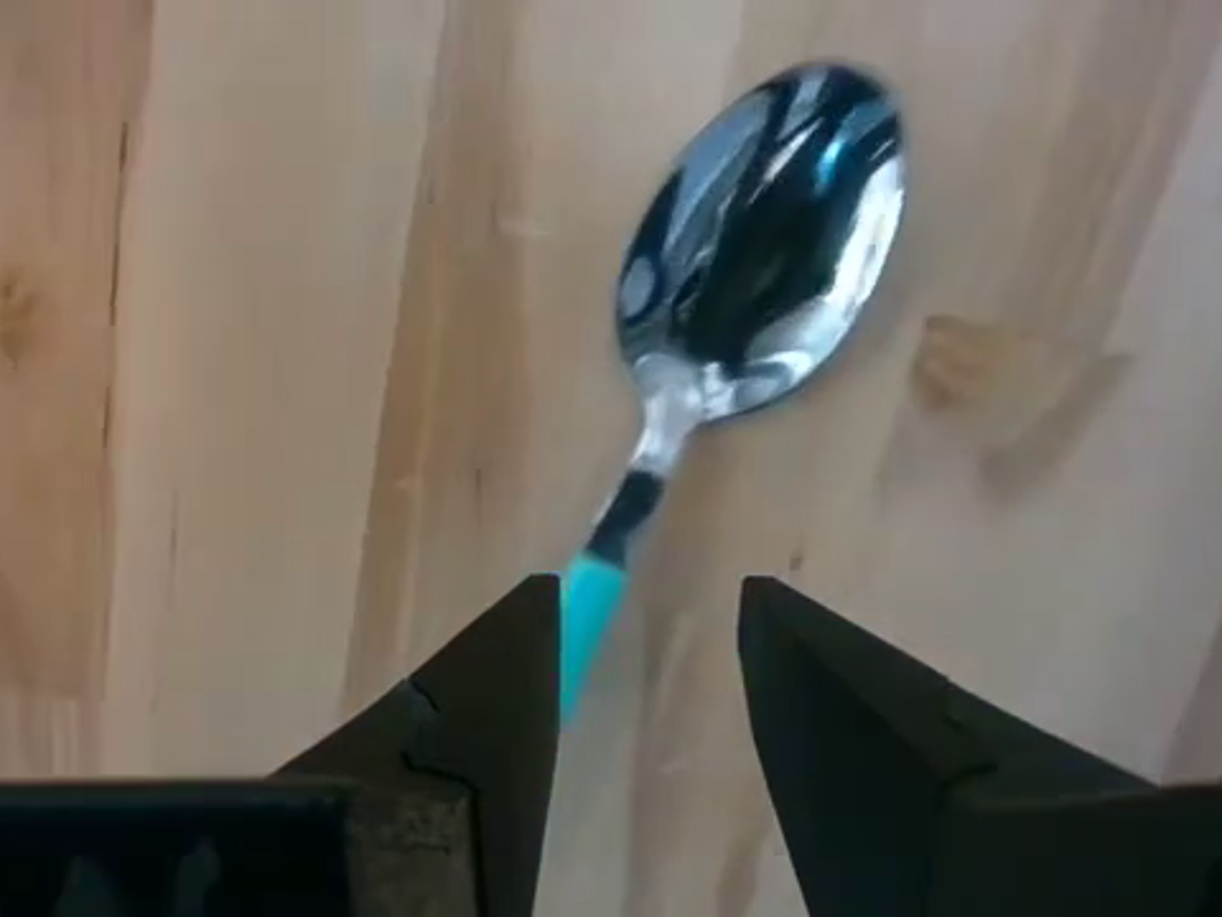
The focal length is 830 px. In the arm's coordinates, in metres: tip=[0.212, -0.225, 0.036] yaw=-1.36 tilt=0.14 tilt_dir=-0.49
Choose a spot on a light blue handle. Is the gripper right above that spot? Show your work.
Light blue handle: pixel (589, 582)
Where the gripper would land: (615, 520)
Error right in the picture ≈ -0.005 m
Error up in the picture ≈ -0.010 m
Picture right, in the arm's axes = (cos(yaw), sin(yaw)) = (cos(-1.36), sin(-1.36)) = (0.209, -0.978)
Picture up, in the arm's axes = (-sin(yaw), cos(yaw)) = (0.978, 0.209)
Move = error right × picture right + error up × picture up = -0.005 × (0.209, -0.978) + (-0.010) × (0.978, 0.209) = (-0.011, 0.003) m
Goal = tip + move = (0.212, -0.225) + (-0.011, 0.003) = (0.201, -0.222) m
Length of the move = √((-0.011)² + 0.003²) = 0.011 m
Lined up (within 0.02 m)? 0.011 < 0.02, so yes
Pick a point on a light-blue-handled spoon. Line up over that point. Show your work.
Light-blue-handled spoon: pixel (765, 233)
Where the gripper would land: (615, 520)
Error right in the picture ≈ 0.022 m
Error up in the picture ≈ 0.050 m
Picture right, in the arm's axes = (cos(yaw), sin(yaw)) = (cos(-1.36), sin(-1.36)) = (0.209, -0.978)
Picture up, in the arm's axes = (-sin(yaw), cos(yaw)) = (0.978, 0.209)
Move = error right × picture right + error up × picture up = 0.022 × (0.209, -0.978) + 0.050 × (0.978, 0.209) = (0.053, -0.011) m
Goal = tip + move = (0.212, -0.225) + (0.053, -0.011) = (0.265, -0.236) m
Length of the move = √(0.053² + (-0.011)²) = 0.054 m
Lined up before moving (within 0.02 m)? 0.054 ≥ 0.02, so no
